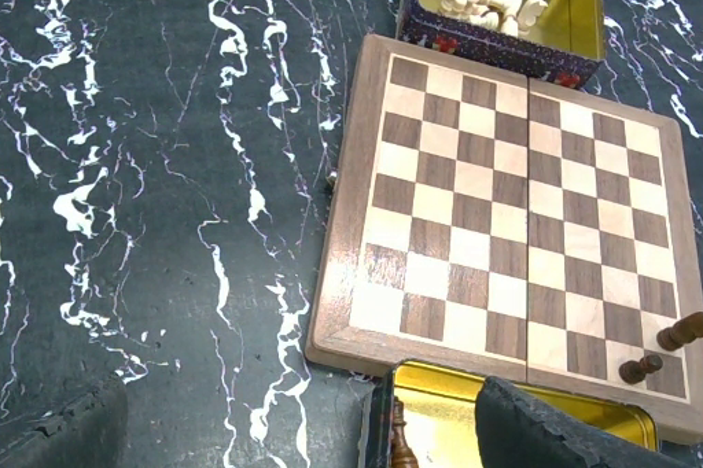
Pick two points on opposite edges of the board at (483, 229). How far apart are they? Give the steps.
Actual size ≈ 28.7 cm
Edges: (333, 196), (699, 277)
Size in the image = √((699 − 333)² + (277 − 196)²) = 375 px
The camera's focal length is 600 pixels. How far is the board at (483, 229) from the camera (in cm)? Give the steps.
Depth = focal length × actual size ÷ size in the image = 600 × 28.7 ÷ 375 = 45.9 cm
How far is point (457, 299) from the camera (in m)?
0.40
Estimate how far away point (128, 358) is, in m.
0.37
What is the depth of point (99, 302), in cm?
38.1
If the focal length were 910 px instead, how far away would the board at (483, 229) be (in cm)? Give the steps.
Depth = focal length × actual size ÷ size in the image = 910 × 28.7 ÷ 375 = 69.6 cm
